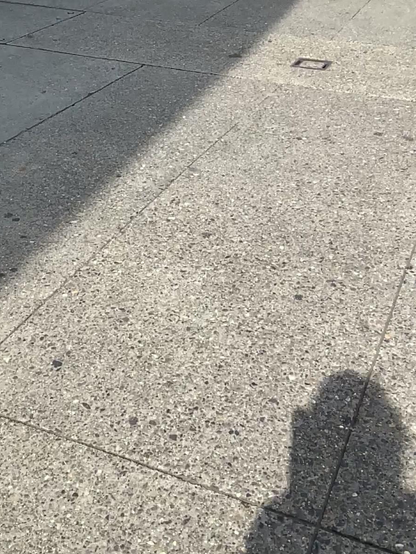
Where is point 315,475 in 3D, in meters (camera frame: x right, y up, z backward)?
(0.28, -0.52, -1.97)

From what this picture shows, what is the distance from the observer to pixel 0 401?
216 cm

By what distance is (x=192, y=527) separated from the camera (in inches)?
71.4

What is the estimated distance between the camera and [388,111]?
4339 mm

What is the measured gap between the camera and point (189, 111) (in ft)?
14.0

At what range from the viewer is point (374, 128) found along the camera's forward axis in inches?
161

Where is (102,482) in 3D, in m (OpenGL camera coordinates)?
(-0.27, -0.53, -1.92)

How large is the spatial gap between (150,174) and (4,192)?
27.1 inches

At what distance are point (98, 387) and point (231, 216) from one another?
120 cm

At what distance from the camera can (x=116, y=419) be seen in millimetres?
2122

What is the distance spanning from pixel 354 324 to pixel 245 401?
548mm

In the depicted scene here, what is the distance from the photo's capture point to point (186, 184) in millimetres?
3436

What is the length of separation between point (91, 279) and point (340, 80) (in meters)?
2.78

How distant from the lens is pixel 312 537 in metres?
1.80

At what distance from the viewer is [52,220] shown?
3.11 m

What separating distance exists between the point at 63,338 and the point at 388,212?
1570 mm

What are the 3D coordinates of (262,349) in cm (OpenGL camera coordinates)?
(18, -23, -241)
